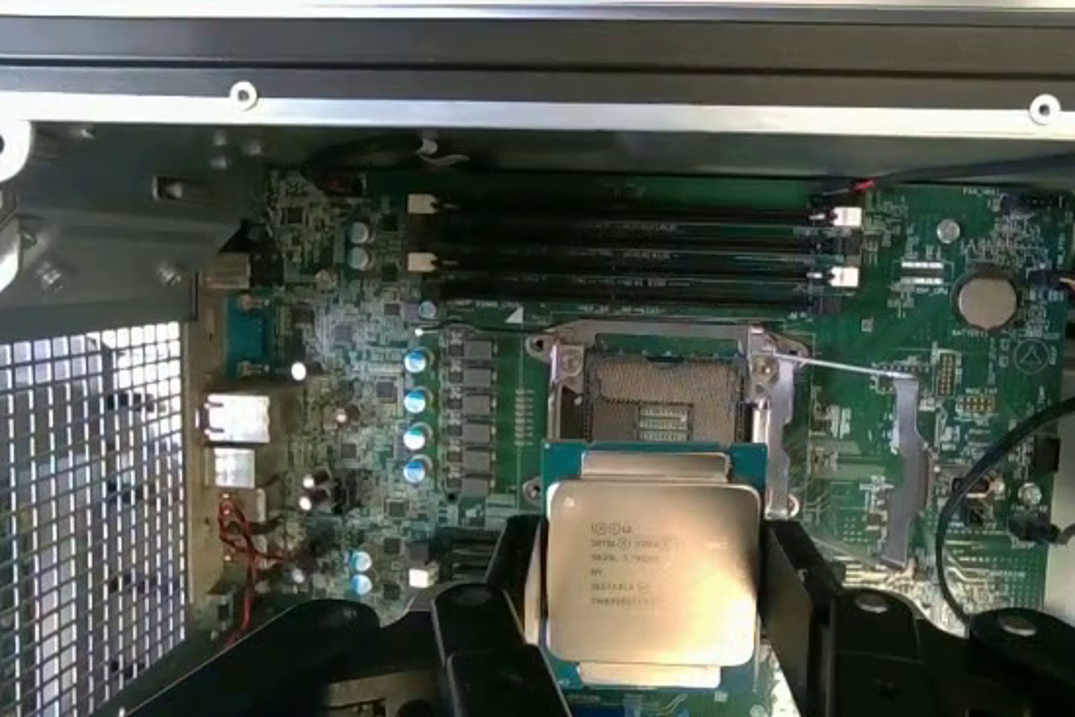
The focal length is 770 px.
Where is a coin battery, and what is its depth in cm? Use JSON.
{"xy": [983, 300], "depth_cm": 27.1}
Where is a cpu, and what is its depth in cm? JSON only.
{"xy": [645, 576], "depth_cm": 14.2}
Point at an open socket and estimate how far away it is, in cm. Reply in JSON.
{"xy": [658, 392], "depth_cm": 28.0}
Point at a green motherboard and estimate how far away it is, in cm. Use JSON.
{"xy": [339, 337], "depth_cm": 29.3}
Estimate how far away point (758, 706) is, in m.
0.293
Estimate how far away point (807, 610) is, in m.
0.114
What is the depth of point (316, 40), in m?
0.133
